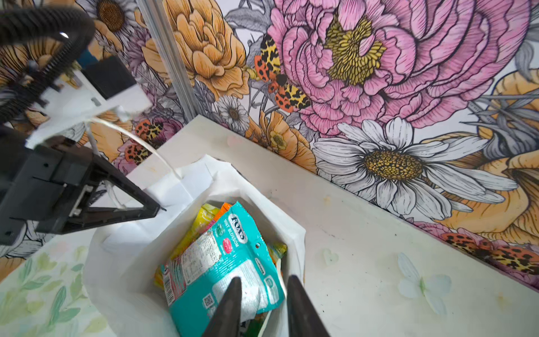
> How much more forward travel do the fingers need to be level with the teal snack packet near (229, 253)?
105 millimetres forward.
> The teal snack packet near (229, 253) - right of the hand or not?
No.
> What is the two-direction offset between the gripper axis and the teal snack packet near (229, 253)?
45 millimetres left; 95 millimetres down.
